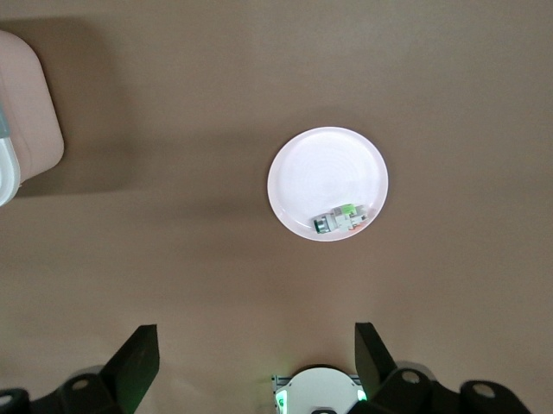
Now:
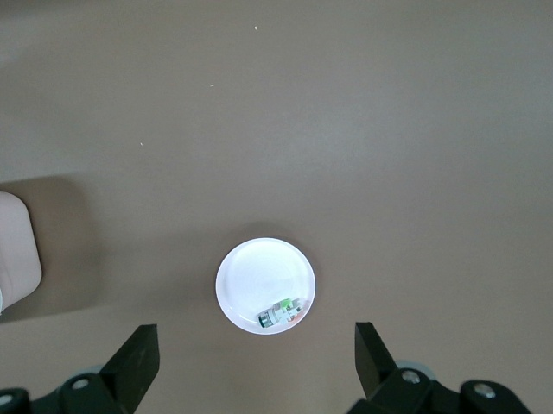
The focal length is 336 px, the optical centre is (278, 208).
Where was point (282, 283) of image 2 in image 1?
[347, 185]
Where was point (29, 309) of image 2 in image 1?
[53, 185]
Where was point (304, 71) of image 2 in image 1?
out of view
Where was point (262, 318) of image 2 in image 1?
[318, 223]
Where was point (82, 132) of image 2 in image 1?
out of view
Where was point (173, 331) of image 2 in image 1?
[213, 226]
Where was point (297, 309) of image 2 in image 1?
[362, 217]
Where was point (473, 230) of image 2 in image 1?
out of view
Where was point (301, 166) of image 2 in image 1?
[396, 34]
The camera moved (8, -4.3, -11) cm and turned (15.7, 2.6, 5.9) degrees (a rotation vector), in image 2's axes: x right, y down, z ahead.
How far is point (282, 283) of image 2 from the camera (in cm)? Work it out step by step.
Match in image 1: (347, 185)
Lens distortion: small
With the camera's turn undone = (347, 185) rotated by (-15.7, -2.6, -5.9) degrees = (334, 271)
Disparity in x = 334 - 282 = 52 px
Pixels from centre = 334 - 278 = 56 px
Depth = (focal length × move right - pixels from centre × move ahead) / disparity = (336 × 8 - 56 × (-11)) / 52 = (2688 - (-616)) / 52 = 3304 / 52 = 63.5 cm
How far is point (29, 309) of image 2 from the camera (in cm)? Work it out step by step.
Match in image 1: (53, 185)
Lens distortion: small
With the camera's turn undone = (53, 185) rotated by (-15.7, -2.6, -5.9) degrees = (27, 305)
Disparity in y = 305 - 309 = -4 px, too small to triangulate
Estimated depth ≈ 63.4 cm
